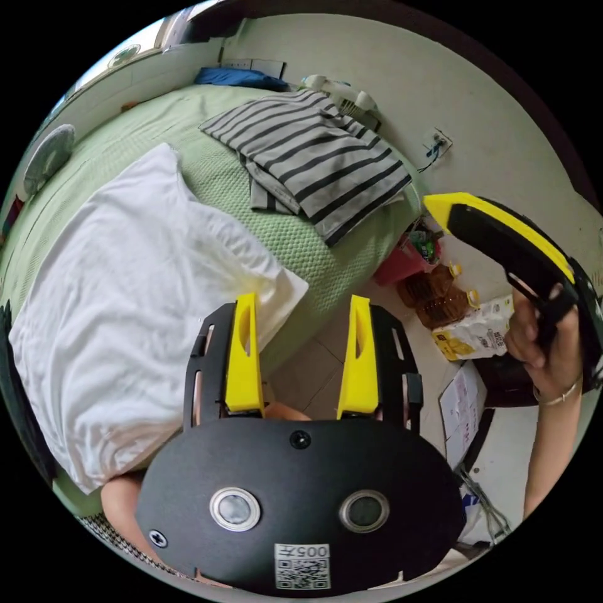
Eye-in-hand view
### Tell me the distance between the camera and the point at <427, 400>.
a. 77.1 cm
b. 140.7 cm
a

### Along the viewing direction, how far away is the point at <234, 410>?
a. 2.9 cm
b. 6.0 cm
b

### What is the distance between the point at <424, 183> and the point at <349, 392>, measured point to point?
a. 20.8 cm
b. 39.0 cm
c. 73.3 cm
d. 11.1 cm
c

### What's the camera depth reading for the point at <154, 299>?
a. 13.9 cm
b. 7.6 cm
a

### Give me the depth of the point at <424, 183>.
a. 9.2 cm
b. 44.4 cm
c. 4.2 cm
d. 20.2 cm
b

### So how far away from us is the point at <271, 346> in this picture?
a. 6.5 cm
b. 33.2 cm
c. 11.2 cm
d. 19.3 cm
d

